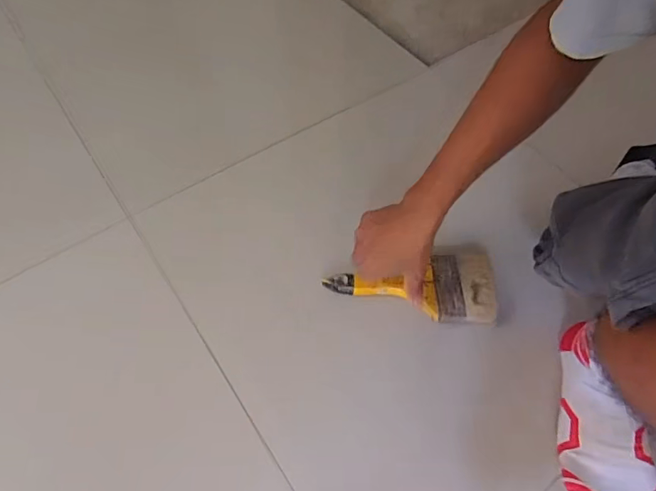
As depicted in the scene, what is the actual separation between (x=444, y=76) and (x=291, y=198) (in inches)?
13.79

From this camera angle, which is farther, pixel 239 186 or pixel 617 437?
pixel 239 186

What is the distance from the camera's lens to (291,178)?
2.664ft

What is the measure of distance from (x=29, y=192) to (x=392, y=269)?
140.2 cm

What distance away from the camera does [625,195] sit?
1.282ft

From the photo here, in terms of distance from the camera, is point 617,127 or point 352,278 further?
point 617,127

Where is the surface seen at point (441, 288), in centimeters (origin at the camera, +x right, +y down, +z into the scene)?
(14.7, 5.6, 58.9)

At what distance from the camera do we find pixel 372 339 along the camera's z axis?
786mm

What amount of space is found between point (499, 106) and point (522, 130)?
0.04 m

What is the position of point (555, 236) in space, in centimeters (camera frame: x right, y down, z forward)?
(23.0, -0.9, 46.0)

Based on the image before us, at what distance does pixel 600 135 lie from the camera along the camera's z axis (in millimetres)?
670

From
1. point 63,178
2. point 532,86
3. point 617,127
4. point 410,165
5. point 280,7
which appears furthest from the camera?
point 63,178

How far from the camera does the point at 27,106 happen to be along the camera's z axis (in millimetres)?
1330

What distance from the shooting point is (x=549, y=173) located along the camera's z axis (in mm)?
697

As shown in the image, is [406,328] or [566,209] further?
[406,328]

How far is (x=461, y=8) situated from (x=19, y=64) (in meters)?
1.18

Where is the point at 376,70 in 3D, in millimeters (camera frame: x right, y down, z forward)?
(91, -330, 854)

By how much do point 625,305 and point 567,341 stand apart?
34.5 centimetres

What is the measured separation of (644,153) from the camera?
497 mm

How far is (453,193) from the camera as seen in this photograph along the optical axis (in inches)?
18.47

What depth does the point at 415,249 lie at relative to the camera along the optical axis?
1.615 ft

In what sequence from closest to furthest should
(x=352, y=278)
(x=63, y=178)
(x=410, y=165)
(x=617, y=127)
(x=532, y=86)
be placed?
(x=532, y=86) < (x=352, y=278) < (x=617, y=127) < (x=410, y=165) < (x=63, y=178)

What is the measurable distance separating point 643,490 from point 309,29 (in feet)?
3.45
